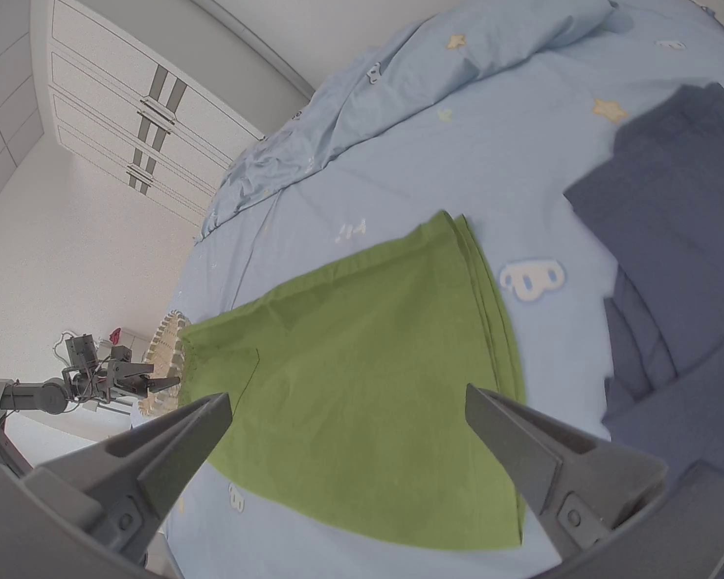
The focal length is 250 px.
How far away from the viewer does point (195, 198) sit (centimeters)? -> 168.0
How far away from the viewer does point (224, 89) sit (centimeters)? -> 89.0
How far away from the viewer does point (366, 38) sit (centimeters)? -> 93.7
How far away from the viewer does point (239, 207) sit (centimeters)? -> 76.2
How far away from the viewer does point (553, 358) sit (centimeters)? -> 14.6
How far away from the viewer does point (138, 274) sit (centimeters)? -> 216.6
